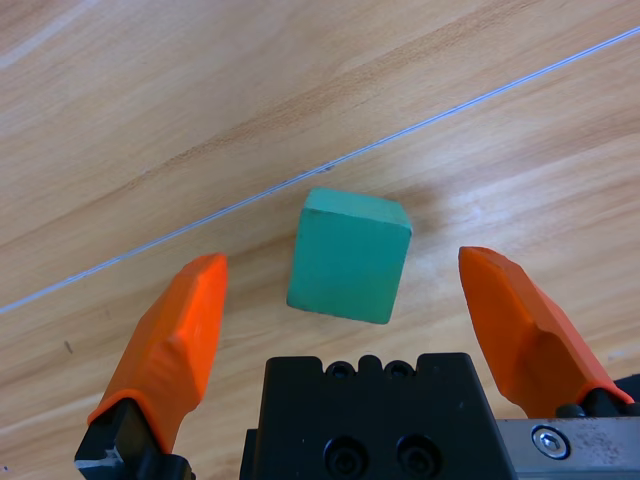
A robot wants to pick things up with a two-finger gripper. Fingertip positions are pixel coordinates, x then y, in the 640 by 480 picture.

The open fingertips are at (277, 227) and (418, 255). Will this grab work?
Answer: Yes

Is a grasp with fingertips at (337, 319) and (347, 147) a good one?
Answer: Yes

